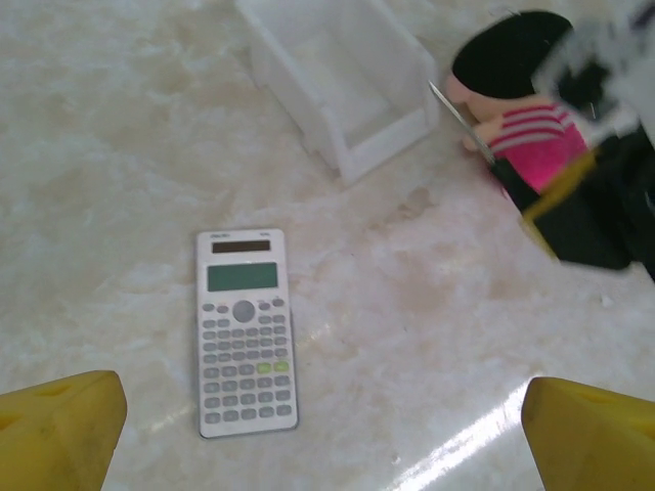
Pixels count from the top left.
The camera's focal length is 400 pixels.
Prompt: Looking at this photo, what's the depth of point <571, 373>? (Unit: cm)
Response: around 37.9 centimeters

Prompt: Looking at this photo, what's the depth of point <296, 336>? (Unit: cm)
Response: around 35.4 centimeters

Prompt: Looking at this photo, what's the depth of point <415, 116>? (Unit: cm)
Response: around 38.1 centimeters

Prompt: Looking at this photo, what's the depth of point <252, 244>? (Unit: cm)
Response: around 35.7 centimeters

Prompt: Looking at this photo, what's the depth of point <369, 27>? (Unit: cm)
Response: around 38.7 centimeters

